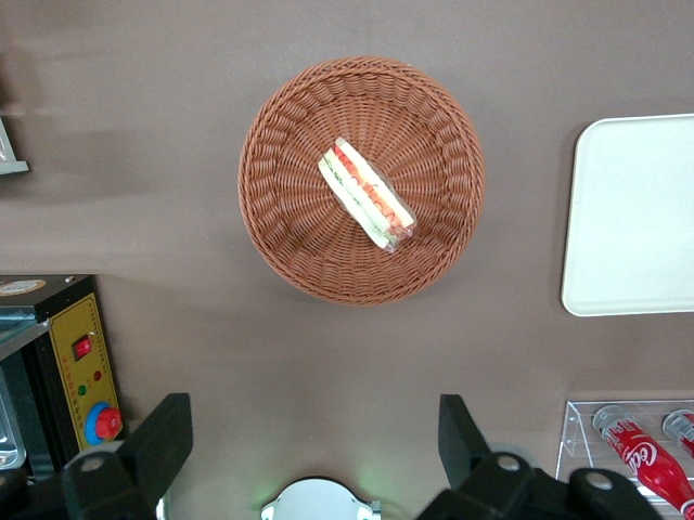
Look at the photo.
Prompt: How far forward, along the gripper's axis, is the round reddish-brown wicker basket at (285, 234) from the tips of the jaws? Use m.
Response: 0.400 m.

